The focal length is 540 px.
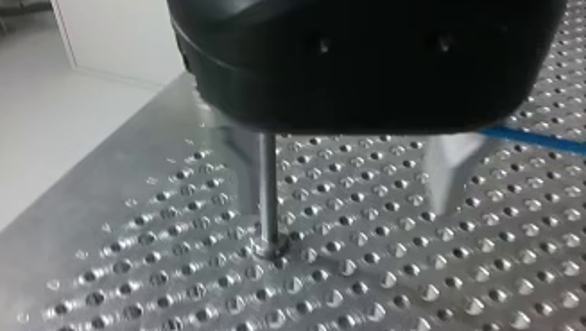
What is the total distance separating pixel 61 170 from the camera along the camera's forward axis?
137.4 centimetres

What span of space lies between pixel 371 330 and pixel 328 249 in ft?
0.167

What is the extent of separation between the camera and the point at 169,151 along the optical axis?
13.18 inches

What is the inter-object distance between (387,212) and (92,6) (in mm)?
1459

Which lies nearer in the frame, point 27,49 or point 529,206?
point 529,206

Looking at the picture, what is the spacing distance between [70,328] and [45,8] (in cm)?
191.9

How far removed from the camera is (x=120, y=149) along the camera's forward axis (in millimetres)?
336

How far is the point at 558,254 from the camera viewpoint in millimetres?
270

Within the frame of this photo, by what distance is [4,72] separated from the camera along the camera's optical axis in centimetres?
173.5

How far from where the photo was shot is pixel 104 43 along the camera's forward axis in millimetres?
1606

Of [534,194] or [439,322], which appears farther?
[534,194]

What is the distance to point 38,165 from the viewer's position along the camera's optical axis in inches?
54.77

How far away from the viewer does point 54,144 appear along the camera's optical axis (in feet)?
4.771

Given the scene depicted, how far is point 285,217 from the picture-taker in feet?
0.962

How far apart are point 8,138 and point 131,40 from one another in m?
0.422

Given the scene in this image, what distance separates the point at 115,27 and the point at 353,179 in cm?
140.0

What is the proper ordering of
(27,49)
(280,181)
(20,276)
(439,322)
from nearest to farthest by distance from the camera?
(439,322), (20,276), (280,181), (27,49)

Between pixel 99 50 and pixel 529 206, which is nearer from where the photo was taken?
pixel 529 206

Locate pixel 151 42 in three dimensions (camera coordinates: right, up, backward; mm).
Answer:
(-393, 343, -1529)

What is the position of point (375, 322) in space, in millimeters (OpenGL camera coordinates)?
(37, -70, -240)

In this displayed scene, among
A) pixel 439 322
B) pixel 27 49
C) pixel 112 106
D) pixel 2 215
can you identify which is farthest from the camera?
pixel 27 49

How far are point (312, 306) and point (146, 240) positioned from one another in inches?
3.75

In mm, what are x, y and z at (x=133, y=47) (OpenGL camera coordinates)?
(-454, 337, -1570)
